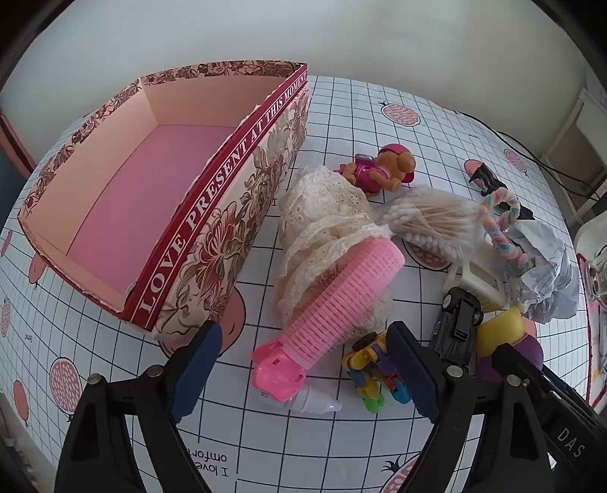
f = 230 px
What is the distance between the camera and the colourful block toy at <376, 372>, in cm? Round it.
about 12 centimeters
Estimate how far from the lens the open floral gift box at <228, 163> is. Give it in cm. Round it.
about 10 centimeters
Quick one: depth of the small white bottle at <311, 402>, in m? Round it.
about 0.12 meters
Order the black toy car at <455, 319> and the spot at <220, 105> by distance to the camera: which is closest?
the black toy car at <455, 319>
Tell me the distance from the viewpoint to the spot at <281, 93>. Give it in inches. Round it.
about 5 inches
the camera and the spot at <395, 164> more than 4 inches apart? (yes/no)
yes
